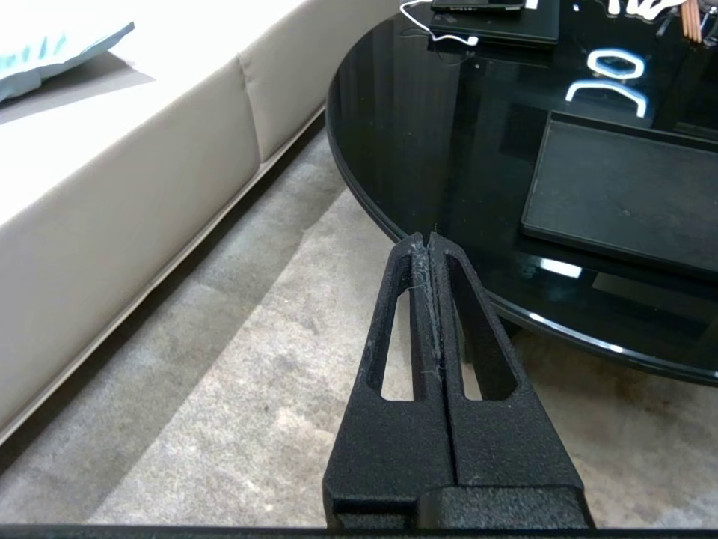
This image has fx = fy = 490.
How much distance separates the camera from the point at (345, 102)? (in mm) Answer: 715 millimetres
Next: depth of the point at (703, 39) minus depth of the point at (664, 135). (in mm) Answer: 234 millimetres
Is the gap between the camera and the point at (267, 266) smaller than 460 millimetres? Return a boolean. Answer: false
